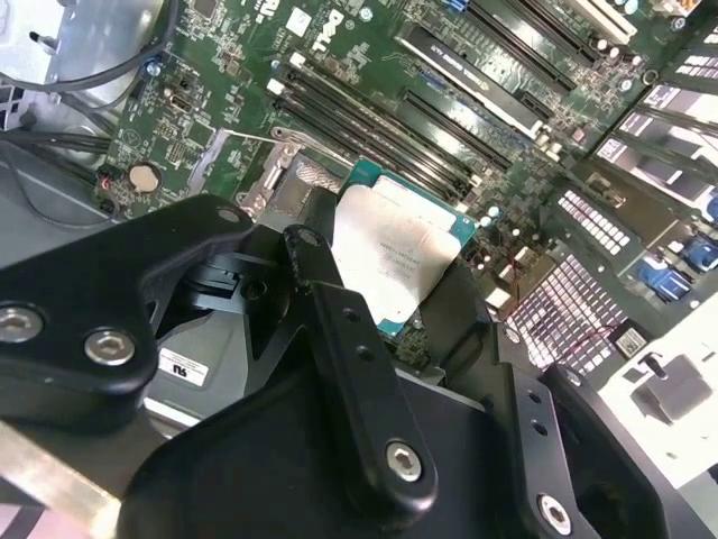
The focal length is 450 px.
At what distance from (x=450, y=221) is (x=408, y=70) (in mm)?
186

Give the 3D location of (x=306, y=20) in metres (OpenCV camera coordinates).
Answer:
(-0.032, -0.154, 0.275)

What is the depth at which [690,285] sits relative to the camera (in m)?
0.217

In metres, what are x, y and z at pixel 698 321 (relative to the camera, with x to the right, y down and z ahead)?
(0.153, 0.024, 0.197)

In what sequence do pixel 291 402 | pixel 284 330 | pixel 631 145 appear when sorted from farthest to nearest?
pixel 631 145
pixel 284 330
pixel 291 402

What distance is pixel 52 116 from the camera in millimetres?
320

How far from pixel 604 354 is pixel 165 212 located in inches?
8.98

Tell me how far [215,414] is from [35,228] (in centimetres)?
29.0

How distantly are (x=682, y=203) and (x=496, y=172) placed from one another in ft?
0.404

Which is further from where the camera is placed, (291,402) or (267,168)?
(267,168)

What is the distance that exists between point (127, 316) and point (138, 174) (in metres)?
0.289

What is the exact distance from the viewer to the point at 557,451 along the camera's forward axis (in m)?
0.081

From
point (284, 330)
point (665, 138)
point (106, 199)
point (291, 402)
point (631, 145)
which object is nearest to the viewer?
point (291, 402)

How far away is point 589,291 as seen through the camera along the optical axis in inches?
10.93

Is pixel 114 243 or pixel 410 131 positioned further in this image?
pixel 410 131

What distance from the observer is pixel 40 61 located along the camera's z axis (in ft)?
0.691

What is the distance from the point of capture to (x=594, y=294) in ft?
0.892

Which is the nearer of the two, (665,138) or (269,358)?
(269,358)

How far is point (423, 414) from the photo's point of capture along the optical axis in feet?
0.272

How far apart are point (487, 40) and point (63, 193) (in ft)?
1.034

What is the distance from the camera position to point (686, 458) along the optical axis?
490mm

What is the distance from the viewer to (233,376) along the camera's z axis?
0.930 ft

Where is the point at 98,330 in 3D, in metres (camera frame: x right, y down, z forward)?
(-0.037, 0.009, 0.062)
